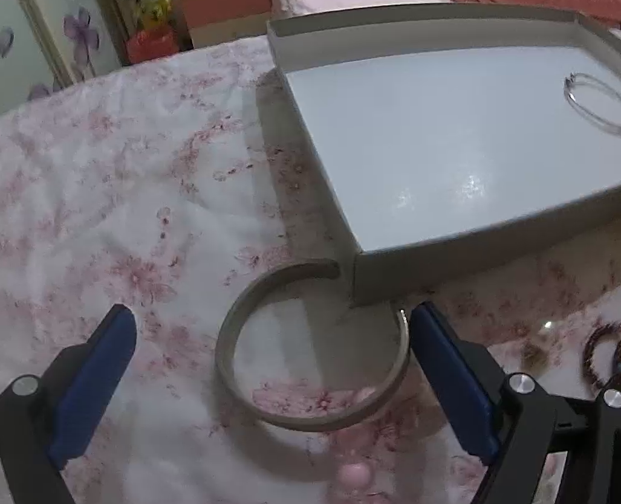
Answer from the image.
the depth at point (33,67)? Answer in centimeters. Tell me briefly.
Answer:
The camera sees point (33,67) at a depth of 89.3 centimetres.
the depth at point (376,165)? Answer in centimeters. Tell me briefly.
Answer:
The camera sees point (376,165) at a depth of 18.1 centimetres.
the depth at point (318,6)? Answer in centimeters. Tell me briefly.
Answer:
The camera sees point (318,6) at a depth of 106.7 centimetres.
the depth at point (445,356)? Answer in centimeters. Tell me briefly.
Answer:
The camera sees point (445,356) at a depth of 9.2 centimetres.
the depth at point (92,84)? Answer in centimeters. Tell me briefly.
Answer:
The camera sees point (92,84) at a depth of 28.2 centimetres.
the depth at point (268,261)? Answer in centimeters. Tell me briefly.
Answer:
The camera sees point (268,261) at a depth of 15.5 centimetres.
Using depth, how far is point (318,6) from point (268,261)? Answer in centimeters. Tell me briefly.
Answer:
The 3D distance between point (318,6) and point (268,261) comes to 123.5 centimetres.
How far does point (445,356) sit from point (376,165)? Answer in centimeters. Tell me briefly.
Answer:
Straight-line distance, point (376,165) to point (445,356): 11.3 centimetres.
